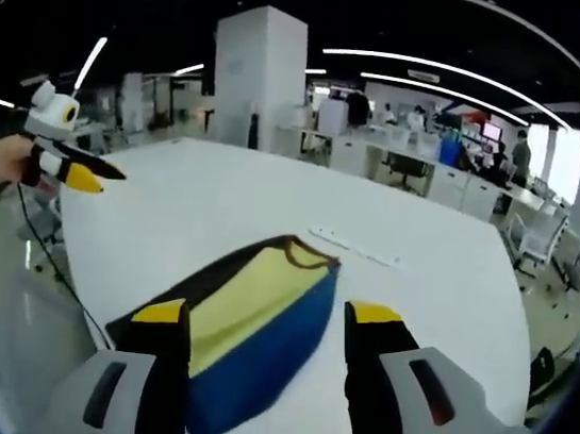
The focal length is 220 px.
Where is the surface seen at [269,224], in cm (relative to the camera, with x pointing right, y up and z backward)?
(-5.8, -2.3, -64.6)

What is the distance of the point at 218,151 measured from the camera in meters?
1.372

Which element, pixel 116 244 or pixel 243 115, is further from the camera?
pixel 243 115

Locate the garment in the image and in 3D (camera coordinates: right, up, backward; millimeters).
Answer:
(251,327), at (-54, -167, -309)

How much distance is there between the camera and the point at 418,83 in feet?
17.433

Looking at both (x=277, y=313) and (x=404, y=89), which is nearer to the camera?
(x=277, y=313)

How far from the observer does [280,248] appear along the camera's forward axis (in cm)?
53.5

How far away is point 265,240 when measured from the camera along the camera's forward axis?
1.771 feet

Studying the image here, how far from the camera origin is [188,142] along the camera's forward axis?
1646 mm

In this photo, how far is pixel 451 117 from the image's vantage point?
4222 mm

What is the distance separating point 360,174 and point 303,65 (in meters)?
2.120

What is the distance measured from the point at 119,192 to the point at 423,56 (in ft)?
18.560

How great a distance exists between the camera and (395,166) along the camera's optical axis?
303.2 cm

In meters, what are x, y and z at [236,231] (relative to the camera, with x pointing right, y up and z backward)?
(-0.143, -0.040, -0.601)

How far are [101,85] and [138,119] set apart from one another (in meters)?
1.564

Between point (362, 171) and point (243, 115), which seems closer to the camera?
point (362, 171)

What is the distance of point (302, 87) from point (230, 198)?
126.06 inches

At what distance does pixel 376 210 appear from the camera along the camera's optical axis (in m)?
0.794
